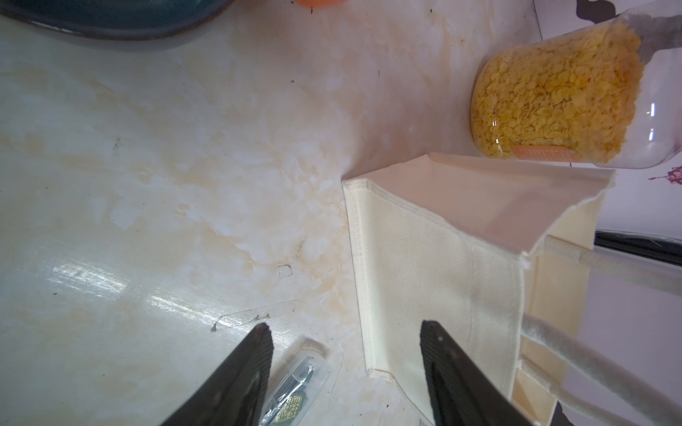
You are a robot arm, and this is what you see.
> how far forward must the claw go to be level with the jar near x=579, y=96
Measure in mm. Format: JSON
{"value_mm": 181}
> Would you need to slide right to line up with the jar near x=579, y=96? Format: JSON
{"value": true}
